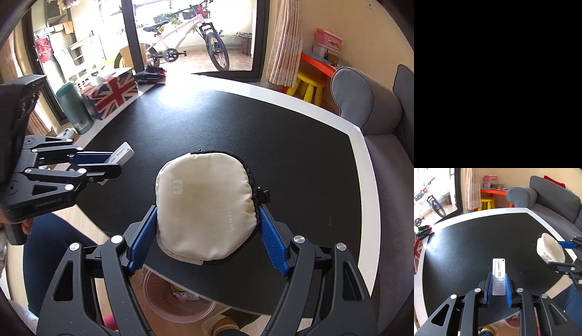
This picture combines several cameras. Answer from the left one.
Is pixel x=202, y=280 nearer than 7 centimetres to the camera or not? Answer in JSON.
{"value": false}
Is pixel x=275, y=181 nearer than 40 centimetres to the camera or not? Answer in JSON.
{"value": true}
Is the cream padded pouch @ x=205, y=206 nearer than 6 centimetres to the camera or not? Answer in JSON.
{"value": false}
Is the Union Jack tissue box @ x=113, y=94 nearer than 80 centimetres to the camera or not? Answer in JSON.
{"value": true}
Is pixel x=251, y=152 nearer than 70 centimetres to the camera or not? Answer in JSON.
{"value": true}
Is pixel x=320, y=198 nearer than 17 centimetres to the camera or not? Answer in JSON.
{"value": false}
